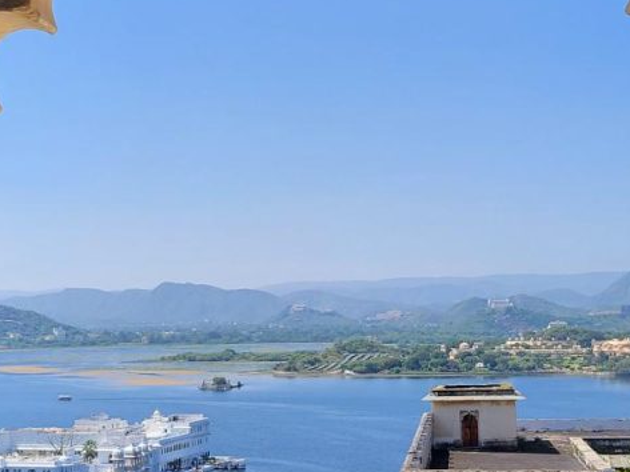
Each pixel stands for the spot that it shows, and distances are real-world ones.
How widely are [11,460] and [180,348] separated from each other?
1825 cm

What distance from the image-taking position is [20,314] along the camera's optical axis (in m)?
49.3

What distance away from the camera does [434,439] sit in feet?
92.0

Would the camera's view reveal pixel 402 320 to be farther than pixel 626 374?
Yes

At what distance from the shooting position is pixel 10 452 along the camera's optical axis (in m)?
37.0

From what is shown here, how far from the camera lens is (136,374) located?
56.6 m

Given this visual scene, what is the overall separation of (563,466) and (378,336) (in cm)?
3022

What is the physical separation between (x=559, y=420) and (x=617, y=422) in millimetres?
2967

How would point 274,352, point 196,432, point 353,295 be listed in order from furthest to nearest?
1. point 353,295
2. point 274,352
3. point 196,432

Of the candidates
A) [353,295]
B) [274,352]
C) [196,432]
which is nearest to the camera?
[196,432]

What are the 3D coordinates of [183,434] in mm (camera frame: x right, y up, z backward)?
(-5710, -8609, -42257)

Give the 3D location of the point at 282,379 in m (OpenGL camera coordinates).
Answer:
(-1.98, -8.68, -58.99)

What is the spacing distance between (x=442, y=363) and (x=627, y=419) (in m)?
8.96

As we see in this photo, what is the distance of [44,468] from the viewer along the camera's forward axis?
35176 millimetres

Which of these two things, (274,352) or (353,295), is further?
(353,295)

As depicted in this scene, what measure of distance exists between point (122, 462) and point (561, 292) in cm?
3997

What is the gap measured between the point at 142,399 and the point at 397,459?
53.0 feet

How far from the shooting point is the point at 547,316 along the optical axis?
175 ft

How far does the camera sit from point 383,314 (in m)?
59.9

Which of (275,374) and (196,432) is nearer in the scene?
(196,432)

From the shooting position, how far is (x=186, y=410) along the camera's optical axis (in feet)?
179

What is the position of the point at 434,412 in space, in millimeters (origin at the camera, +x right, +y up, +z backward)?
(3456, -5129, -28362)

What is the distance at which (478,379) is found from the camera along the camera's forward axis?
42.6 m
